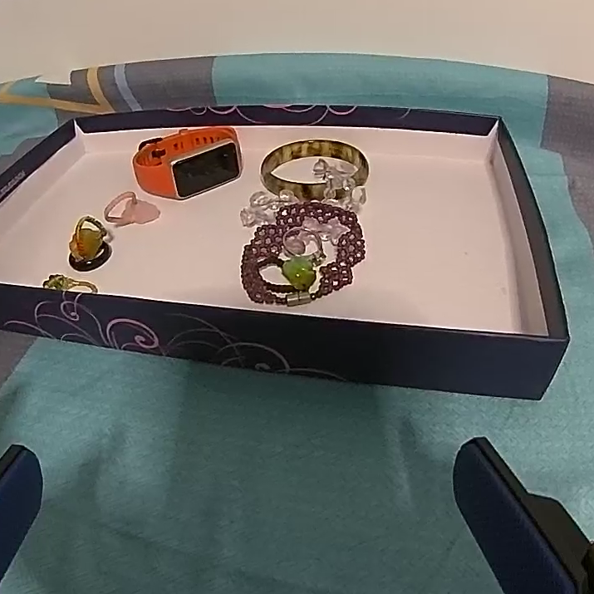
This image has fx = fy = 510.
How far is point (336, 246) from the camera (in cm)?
22.5
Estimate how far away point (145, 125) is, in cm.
33.7
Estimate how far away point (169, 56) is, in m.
0.390
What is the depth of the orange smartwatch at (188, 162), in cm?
29.3
